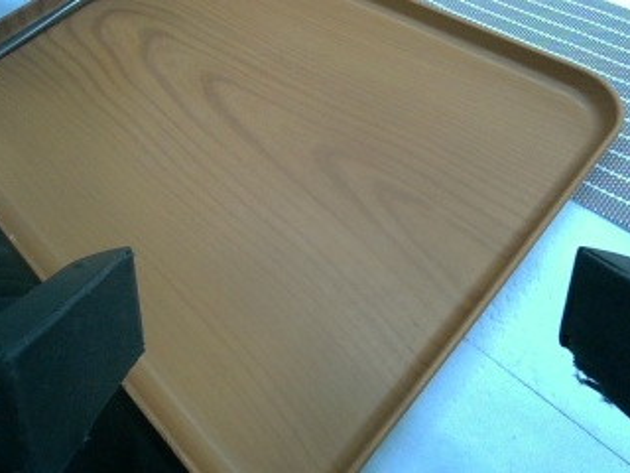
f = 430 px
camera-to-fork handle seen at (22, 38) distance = 0.309 metres
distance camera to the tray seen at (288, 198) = 0.217 metres
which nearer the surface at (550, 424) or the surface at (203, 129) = the surface at (550, 424)
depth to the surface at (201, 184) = 0.227 metres
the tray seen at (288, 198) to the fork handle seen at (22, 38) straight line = 0.254 metres
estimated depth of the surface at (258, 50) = 0.277 metres
